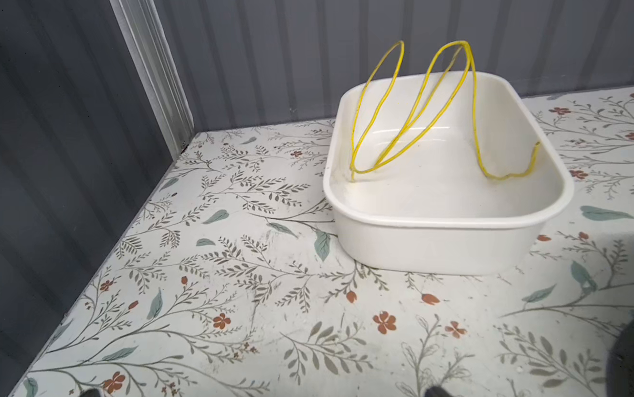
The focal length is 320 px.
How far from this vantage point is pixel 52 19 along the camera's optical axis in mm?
330

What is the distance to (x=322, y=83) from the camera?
0.53m

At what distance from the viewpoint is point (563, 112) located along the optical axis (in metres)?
0.44

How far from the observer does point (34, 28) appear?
30.7 cm

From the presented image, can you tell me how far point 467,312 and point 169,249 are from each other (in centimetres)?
27.3

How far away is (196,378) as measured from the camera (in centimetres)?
21.5

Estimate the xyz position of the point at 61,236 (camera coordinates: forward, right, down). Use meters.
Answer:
(0.321, -0.292, 0.040)

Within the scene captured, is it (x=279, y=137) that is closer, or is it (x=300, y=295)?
(x=300, y=295)

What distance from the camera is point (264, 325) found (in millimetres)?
245

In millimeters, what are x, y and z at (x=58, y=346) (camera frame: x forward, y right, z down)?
(237, -224, 119)

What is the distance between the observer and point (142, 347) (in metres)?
0.23

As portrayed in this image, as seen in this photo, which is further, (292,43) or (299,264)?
(292,43)

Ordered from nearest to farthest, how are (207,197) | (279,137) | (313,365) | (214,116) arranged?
(313,365) → (207,197) → (279,137) → (214,116)

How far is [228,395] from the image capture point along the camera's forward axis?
20.5 centimetres

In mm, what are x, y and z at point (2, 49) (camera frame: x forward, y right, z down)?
(272, -303, -135)

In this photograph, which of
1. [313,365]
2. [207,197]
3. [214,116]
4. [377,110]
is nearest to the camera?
[313,365]

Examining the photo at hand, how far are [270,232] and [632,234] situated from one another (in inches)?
11.33

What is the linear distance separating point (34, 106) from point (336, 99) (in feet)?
1.35

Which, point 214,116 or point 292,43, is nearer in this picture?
point 292,43

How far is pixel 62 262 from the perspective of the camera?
0.32 meters

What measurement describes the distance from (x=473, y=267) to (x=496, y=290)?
24mm

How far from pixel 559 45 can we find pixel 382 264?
1.343 ft

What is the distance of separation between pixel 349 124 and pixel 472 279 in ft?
0.66
